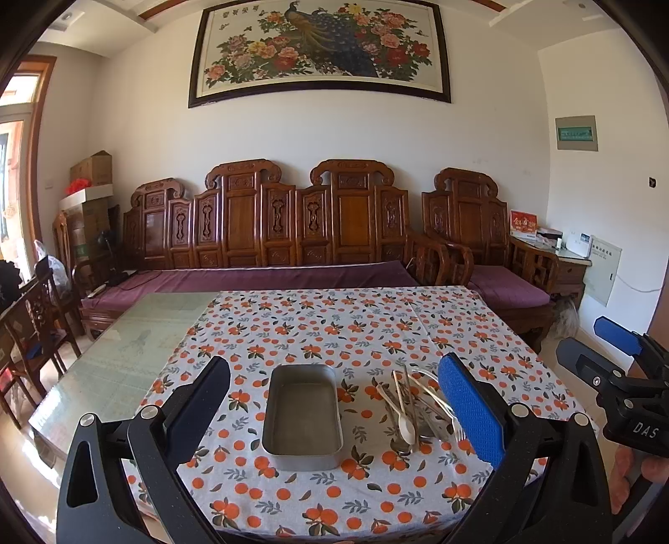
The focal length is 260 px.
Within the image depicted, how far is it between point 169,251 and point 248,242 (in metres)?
0.620

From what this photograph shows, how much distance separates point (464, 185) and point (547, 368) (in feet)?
4.604

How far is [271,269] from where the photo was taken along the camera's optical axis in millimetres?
1492

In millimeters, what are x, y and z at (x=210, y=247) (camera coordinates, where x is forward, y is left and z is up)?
(1536, 812, 246)

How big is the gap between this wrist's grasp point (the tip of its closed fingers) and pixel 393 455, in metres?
0.343

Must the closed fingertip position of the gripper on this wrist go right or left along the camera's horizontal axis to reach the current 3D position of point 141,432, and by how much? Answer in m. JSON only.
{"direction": "left", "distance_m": 0.059}

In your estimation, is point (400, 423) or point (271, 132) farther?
point (271, 132)

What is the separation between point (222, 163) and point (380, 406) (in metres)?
1.664

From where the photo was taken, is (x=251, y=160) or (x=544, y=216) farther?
(x=544, y=216)

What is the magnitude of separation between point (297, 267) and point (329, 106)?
1.061 metres

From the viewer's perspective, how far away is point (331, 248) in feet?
5.123

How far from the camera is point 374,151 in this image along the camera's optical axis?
146.9cm

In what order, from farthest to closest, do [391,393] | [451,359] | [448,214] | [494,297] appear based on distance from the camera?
[448,214] > [494,297] > [391,393] > [451,359]

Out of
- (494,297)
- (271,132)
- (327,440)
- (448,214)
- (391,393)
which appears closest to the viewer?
(327,440)

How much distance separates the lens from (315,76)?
1.247 m

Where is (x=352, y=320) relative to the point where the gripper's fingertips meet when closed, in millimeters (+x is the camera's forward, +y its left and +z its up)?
(620, -54, -71)

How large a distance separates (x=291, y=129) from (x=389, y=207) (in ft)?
2.651

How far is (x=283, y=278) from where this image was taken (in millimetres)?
1349

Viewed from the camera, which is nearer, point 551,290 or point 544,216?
point 551,290

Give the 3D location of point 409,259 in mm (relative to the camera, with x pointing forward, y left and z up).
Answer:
(1508, -457, 154)

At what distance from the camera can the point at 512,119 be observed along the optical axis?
4.334ft

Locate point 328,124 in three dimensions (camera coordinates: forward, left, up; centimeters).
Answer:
(139.9, 3.5, 100.7)

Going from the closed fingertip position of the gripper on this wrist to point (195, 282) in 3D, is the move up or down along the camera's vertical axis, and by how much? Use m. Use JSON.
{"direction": "up", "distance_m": 0.049}

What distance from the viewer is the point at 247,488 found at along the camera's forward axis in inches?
11.17

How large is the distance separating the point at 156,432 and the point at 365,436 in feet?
1.353

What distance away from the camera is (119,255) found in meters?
1.449

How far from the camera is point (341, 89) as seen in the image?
1299 mm
